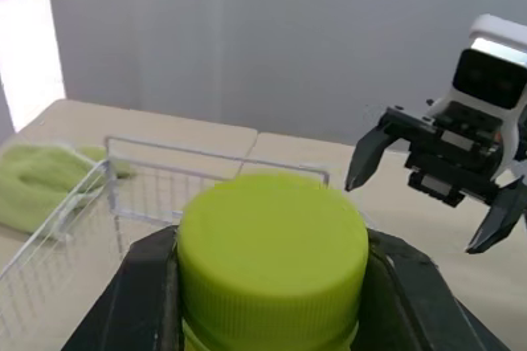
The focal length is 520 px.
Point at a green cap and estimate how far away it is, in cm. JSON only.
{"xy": [272, 243], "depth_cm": 8.1}
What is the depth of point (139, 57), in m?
0.94
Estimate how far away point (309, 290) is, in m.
0.07
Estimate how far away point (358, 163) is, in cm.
34.4
